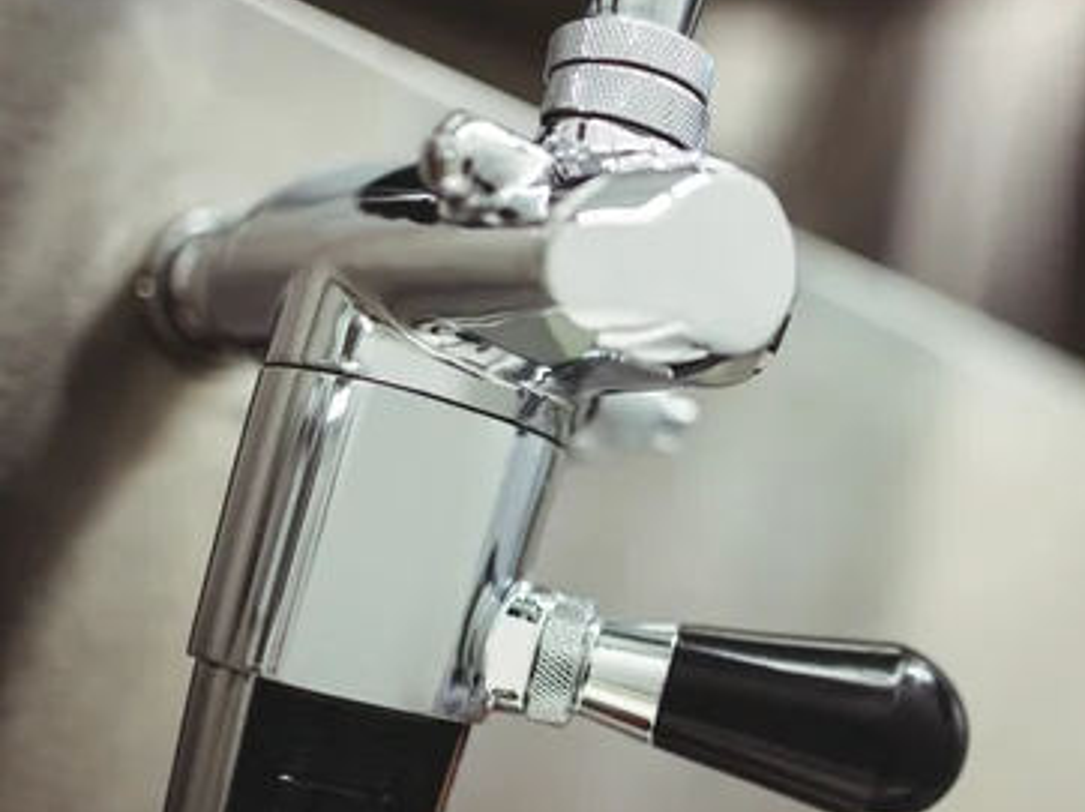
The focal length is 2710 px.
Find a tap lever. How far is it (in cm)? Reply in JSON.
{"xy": [741, 699], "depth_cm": 40.2}
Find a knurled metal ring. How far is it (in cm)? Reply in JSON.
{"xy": [630, 49], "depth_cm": 39.3}
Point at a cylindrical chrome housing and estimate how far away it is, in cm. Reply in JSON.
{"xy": [352, 564], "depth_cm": 38.3}
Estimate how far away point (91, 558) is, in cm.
44.7
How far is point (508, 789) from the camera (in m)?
0.522
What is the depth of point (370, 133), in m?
0.486
